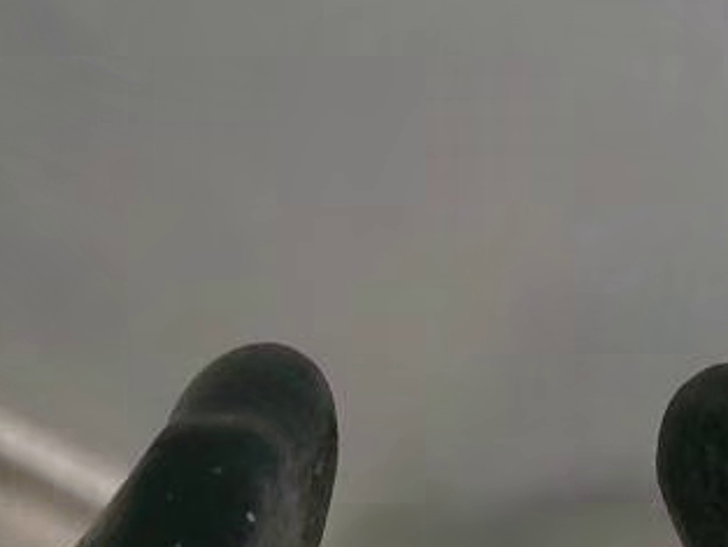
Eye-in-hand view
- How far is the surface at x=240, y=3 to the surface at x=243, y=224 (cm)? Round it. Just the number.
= 12
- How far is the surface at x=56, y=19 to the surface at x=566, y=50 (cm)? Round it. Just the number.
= 21
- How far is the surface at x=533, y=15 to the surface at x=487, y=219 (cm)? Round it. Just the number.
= 9
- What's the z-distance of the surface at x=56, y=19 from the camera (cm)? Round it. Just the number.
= 38
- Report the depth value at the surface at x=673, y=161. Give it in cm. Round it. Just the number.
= 29
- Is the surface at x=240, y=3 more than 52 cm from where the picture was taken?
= No
